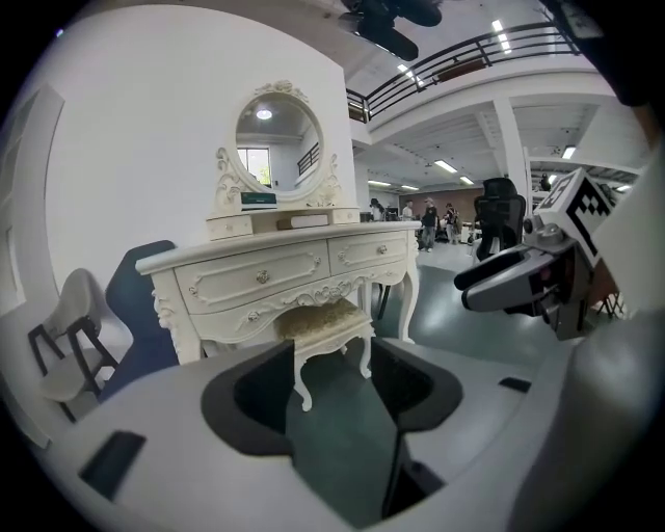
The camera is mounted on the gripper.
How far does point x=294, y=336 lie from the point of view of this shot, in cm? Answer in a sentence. Point x=294, y=336 lies at roughly 36.5 cm from the camera.
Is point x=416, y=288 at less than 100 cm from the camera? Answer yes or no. yes
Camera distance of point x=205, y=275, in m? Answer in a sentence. Point x=205, y=275 appears at a camera distance of 0.211 m.
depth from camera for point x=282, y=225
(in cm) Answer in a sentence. Point x=282, y=225 lies at roughly 44.4 cm from the camera.
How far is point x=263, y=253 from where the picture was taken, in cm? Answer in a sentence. From the lens, point x=263, y=253 is about 26.0 cm away.
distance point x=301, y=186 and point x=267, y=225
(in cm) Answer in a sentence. The straight-line distance between point x=301, y=186 and point x=267, y=225 is 22.0 cm.
